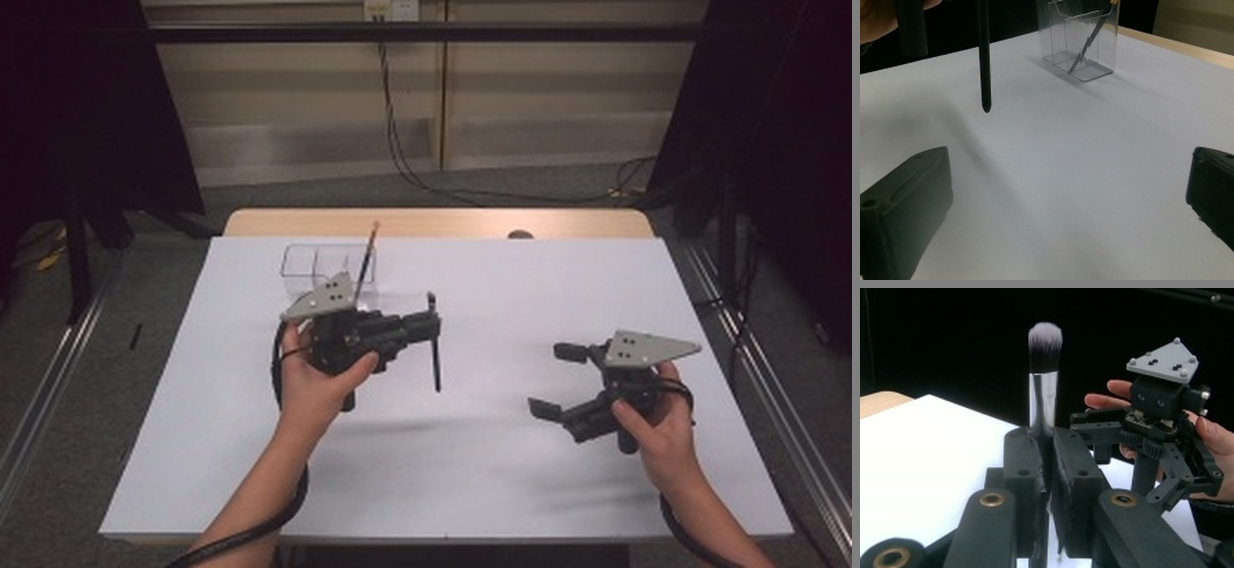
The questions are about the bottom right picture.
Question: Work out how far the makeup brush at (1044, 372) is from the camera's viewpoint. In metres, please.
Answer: about 0.091 m

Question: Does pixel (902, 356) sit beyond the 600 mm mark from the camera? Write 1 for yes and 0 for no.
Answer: 1

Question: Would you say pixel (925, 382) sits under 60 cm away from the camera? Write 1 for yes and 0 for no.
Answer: 0

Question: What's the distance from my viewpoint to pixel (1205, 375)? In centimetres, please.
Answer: about 103.5 cm

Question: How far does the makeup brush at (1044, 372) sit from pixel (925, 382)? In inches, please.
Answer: about 55.5 in

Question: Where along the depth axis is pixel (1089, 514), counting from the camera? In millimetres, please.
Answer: about 78 mm

